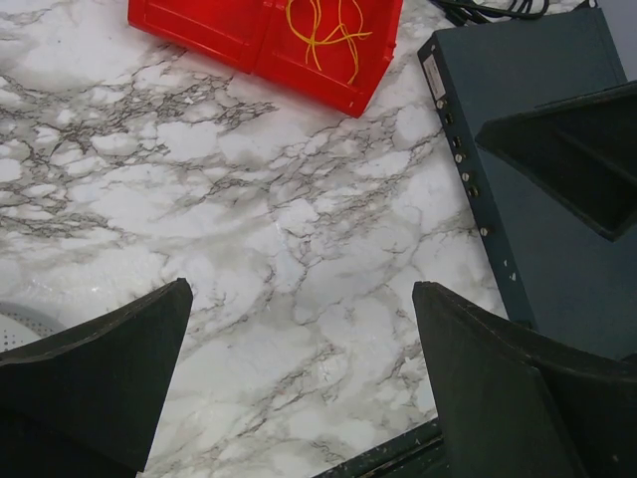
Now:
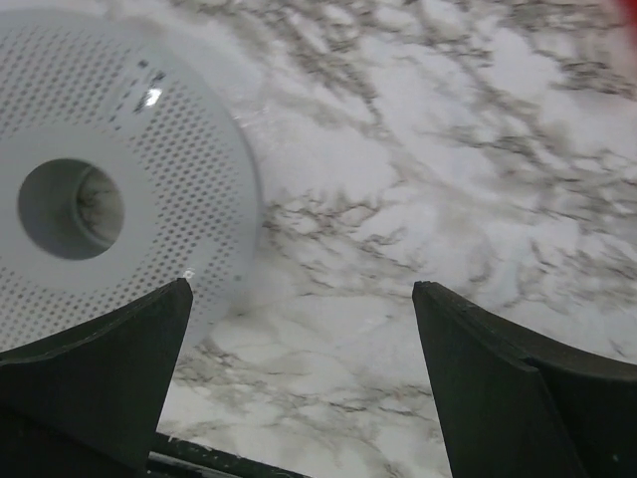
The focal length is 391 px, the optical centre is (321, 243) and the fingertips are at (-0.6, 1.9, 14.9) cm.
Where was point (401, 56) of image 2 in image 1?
[106, 184]
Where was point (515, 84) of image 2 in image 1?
[194, 150]
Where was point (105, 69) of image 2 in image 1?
out of view
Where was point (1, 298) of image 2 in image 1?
out of view
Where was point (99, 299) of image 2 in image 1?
out of view
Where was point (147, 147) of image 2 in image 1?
out of view
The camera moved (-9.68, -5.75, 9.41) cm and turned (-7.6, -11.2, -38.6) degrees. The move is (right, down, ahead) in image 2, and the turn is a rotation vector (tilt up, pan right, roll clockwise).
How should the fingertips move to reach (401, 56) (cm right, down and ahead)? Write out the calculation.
Match in image 1: (106, 184)
Lens distortion: small
Without the rotation = (106, 184) rotated by (7.6, 11.2, 38.6) degrees = (280, 43)
Parallax in x = 280 - 401 = -121 px
Pixels from centre = 280 - 321 = -41 px
Depth = (focal length * move right - pixels from centre * move ahead) / parallax = (391 * (-9.68) - (-41) * 9.41) / (-121) = (-3784.88 - (-385.81)) / (-121) = -3399.07 / (-121) = 28.1 cm
Right of the camera = (x - centre x) * depth / focal length = (401 - 321) * 28.1 / 391 = 5.7 cm
Down from the camera = (y - centre y) * depth / focal length = (56 - 243) * 28.1 / 391 = -13.4 cm
Offset = (right, down, depth) - fingertips = (5.7, -13.4, 28.1) - (-0.6, 1.9, 14.9) = (6.3, -15.3, 13.2) cm
Would the fingertips close on that exact spot? no
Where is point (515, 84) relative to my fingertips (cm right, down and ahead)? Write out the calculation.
Match in image 1: (194, 150)
Lens distortion: small
Without the rotation = (194, 150) rotated by (7.6, 11.2, 38.6) degrees = (368, 63)
Parallax in x = 368 - 515 = -147 px
Pixels from centre = 368 - 321 = 47 px
Depth = (focal length * move right - pixels from centre * move ahead) / parallax = (391 * (-9.68) - 47 * 9.41) / (-147) = (-3784.88 - 442.27) / (-147) = -4227.15 / (-147) = 28.8 cm
Right of the camera ~ 14.5 cm
Down from the camera ~ -11.9 cm
Offset = (right, down, depth) - fingertips = (14.5, -11.9, 28.8) - (-0.6, 1.9, 14.9) = (15.1, -13.8, 13.9) cm
Would the fingertips close on that exact spot? no
